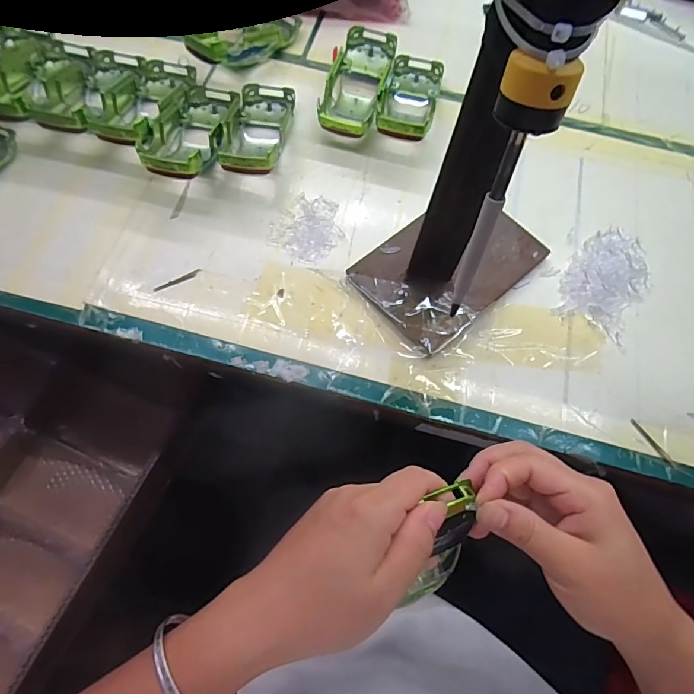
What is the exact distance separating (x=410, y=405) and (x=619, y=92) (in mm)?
421

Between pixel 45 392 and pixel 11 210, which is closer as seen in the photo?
pixel 11 210

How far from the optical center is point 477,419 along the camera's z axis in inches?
13.02

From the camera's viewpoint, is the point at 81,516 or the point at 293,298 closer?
the point at 293,298

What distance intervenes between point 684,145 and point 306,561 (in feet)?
1.752

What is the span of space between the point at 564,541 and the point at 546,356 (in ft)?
0.551

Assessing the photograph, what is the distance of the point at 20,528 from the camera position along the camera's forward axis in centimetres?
45.3

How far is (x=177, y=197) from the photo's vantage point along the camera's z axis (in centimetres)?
39.6

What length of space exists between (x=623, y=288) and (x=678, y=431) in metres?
0.123

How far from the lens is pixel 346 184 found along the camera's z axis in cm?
41.1

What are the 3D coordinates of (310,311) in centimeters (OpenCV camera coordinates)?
(-3.0, -2.9, 36.1)

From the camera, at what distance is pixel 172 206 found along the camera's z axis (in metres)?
0.393

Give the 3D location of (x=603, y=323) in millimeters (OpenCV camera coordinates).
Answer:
(213, -19, 364)

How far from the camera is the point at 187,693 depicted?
0.200 metres

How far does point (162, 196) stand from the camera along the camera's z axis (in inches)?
15.53

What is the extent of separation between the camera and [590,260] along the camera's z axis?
1.259 feet

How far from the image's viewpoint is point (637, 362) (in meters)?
0.355

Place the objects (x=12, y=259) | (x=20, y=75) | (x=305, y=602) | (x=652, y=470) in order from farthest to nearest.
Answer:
(x=20, y=75)
(x=12, y=259)
(x=652, y=470)
(x=305, y=602)

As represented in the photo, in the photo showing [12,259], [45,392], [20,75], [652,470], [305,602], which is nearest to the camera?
[305,602]

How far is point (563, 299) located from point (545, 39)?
0.258 metres

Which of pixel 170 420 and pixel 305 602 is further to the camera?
pixel 170 420

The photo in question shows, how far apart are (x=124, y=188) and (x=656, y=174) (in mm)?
507

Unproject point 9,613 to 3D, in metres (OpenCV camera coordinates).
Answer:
(-0.329, 0.259, 0.428)
